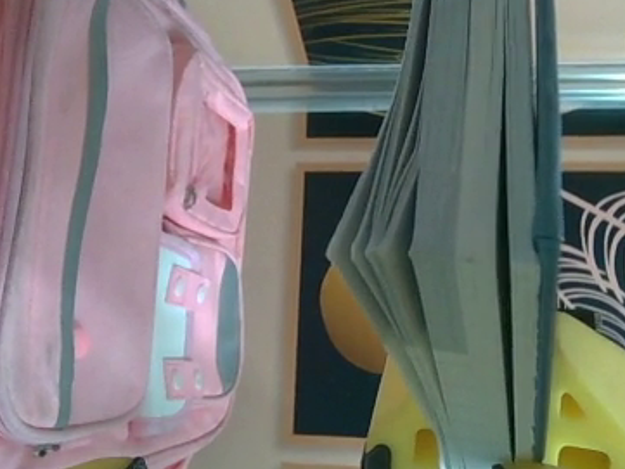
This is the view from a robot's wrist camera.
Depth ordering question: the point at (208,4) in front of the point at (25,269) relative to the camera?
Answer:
no
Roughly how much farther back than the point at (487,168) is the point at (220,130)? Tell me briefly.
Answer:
The gap is 443 millimetres.
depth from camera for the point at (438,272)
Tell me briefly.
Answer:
It's about 73 millimetres away.
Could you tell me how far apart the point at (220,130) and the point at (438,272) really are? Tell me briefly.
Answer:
It's about 460 millimetres.
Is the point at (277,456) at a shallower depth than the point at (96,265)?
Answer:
no
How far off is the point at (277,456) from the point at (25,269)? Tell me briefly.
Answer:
543 millimetres or so.
